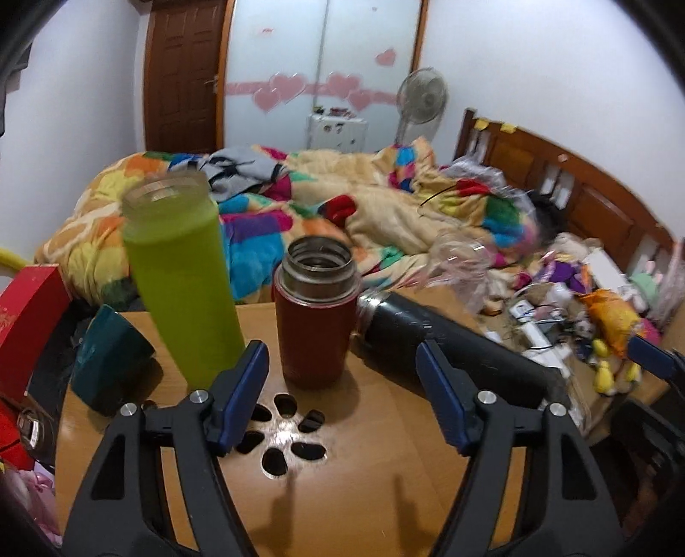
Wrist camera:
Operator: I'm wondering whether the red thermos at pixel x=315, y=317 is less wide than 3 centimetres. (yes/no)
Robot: No
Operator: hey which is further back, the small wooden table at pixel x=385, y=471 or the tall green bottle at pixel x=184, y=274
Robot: small wooden table
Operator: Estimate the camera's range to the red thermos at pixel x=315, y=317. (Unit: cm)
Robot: 16.6
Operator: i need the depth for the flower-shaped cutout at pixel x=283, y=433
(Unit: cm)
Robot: 18.6
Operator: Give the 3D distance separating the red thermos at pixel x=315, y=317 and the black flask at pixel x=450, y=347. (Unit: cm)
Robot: 12.2
